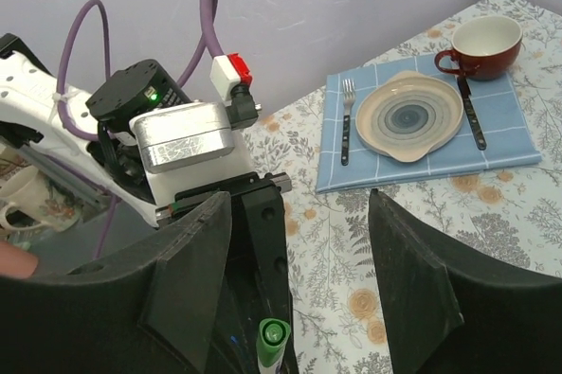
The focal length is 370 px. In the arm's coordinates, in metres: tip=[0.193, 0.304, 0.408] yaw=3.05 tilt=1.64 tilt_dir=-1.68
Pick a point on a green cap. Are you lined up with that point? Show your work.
Green cap: pixel (275, 331)
Where the gripper would land if it went straight down: below the picture
Gap right in the picture ≈ -0.018 m
Gap up in the picture ≈ -0.041 m (measured in the arm's xy plane; from this camera angle, the point appears above the landing spot)
Picture right, in the arm's axes = (cos(yaw), sin(yaw)) = (cos(3.05), sin(3.05)) = (-0.996, 0.091)
Picture up, in the arm's axes = (-sin(yaw), cos(yaw)) = (-0.091, -0.996)
Move = gap right × picture right + gap up × picture up = -0.018 × (-0.996, 0.091) + (-0.041) × (-0.091, -0.996) = (0.022, 0.039) m
Goal = tip + move = (0.193, 0.304) + (0.022, 0.039) = (0.215, 0.343) m
Distance to move = √(0.022² + 0.039²) = 0.045 m
Lined up (within 0.02 m)? 0.045 ≥ 0.02, so no
